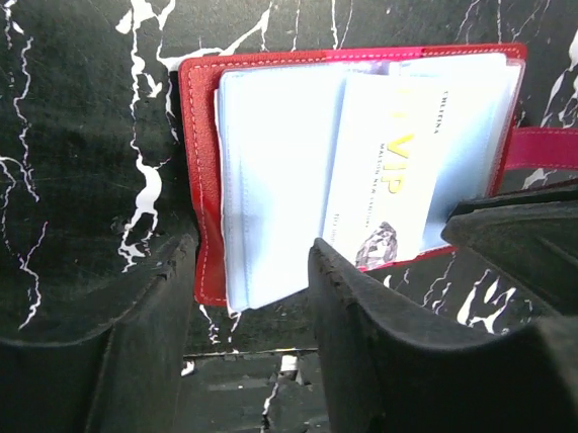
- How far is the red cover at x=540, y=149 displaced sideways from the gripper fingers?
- 13.9cm to the right.
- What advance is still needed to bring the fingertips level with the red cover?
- 6.9cm.
